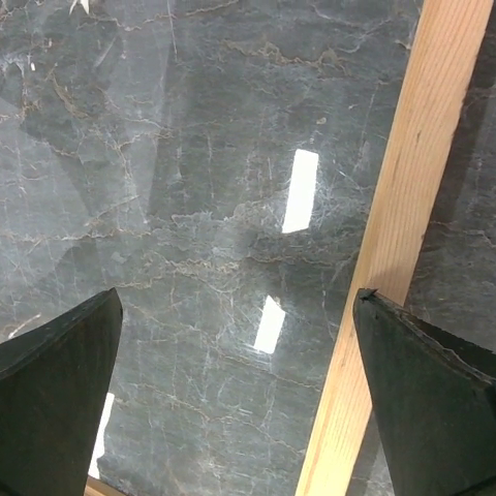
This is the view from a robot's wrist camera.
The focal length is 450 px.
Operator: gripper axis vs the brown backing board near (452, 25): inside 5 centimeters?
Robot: no
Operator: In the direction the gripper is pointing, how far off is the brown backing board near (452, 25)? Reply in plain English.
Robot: 6 centimeters ahead.
